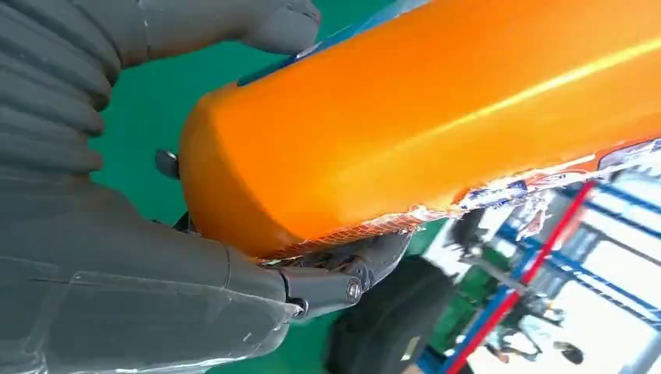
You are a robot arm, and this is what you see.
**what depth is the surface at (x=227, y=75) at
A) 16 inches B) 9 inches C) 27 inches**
B) 9 inches

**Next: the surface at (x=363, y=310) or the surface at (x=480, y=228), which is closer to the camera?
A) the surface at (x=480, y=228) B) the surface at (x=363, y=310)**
B) the surface at (x=363, y=310)

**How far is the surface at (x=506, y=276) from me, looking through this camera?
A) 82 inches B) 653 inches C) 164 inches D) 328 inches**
A) 82 inches

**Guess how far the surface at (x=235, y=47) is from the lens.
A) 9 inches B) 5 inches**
A) 9 inches

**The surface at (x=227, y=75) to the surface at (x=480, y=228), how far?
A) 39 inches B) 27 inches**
B) 27 inches

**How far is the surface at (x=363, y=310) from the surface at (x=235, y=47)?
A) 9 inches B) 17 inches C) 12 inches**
B) 17 inches

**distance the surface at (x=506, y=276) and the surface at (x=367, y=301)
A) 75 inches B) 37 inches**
A) 75 inches

